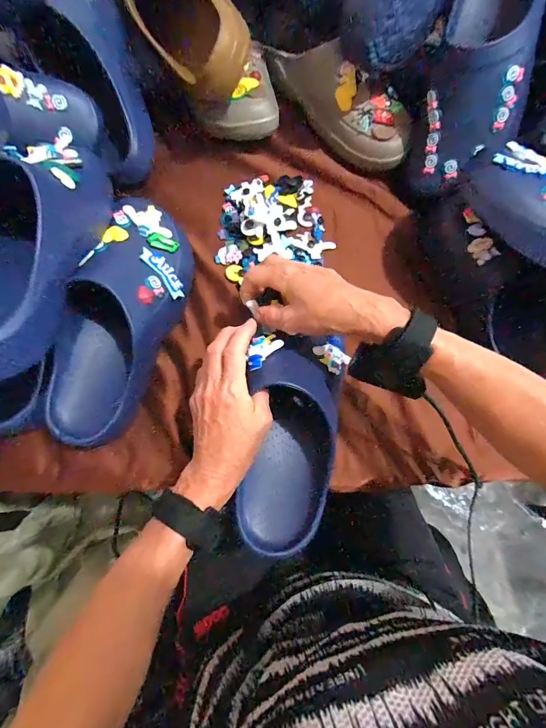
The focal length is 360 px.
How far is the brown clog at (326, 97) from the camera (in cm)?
49.6
